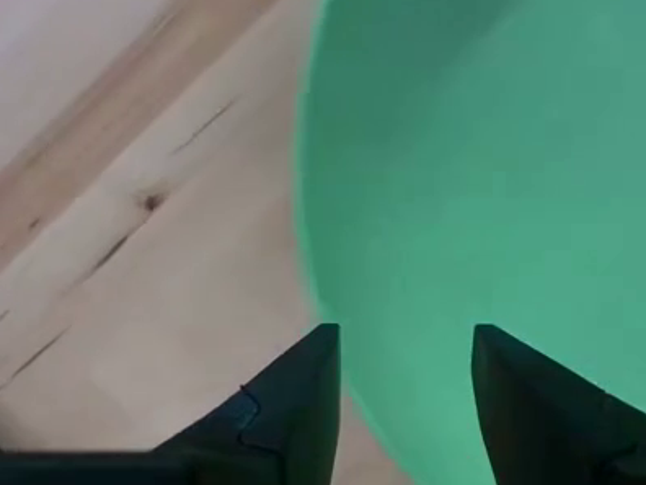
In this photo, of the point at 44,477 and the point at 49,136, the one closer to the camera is the point at 44,477.
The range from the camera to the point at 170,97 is sixteen centimetres.
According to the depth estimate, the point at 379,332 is sixteen centimetres from the camera.
